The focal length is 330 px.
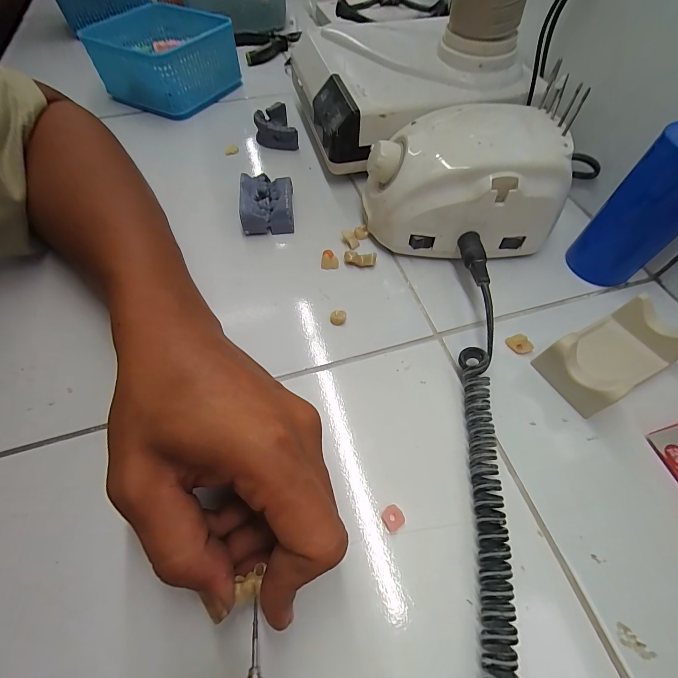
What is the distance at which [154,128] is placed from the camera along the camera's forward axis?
39.5 centimetres

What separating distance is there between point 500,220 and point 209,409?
0.769ft

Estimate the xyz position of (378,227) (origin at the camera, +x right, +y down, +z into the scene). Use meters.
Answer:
(0.032, -0.091, 0.269)

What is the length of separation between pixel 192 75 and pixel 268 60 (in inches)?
5.47

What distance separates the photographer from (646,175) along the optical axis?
214 millimetres

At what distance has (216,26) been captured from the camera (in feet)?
1.161

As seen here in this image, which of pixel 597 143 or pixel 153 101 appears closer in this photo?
pixel 597 143

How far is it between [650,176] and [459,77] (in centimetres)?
17.4

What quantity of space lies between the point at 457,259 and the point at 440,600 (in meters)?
0.228

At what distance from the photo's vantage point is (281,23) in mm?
435

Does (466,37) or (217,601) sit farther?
(466,37)

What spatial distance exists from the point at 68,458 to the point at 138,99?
391 millimetres

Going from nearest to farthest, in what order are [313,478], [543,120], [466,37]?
[313,478], [543,120], [466,37]

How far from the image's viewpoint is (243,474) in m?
0.126

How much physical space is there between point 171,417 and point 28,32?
0.761 metres

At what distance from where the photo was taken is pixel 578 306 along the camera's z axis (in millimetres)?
257

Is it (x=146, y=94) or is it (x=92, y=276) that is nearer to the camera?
(x=92, y=276)

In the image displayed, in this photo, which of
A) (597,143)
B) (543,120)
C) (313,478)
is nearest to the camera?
(313,478)

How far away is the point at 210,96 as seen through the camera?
0.386m

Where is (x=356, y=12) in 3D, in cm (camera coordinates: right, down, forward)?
(2.1, -38.1, 38.7)

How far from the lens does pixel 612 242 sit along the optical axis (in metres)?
0.243

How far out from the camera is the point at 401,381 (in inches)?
8.85

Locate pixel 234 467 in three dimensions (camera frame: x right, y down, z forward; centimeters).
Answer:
(-4.0, 4.9, 12.7)
